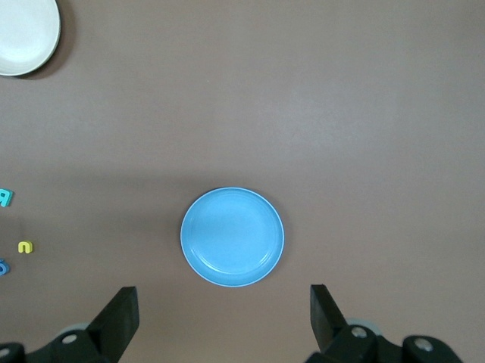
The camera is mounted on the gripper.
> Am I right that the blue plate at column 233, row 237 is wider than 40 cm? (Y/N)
N.
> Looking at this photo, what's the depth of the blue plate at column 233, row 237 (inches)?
22.7
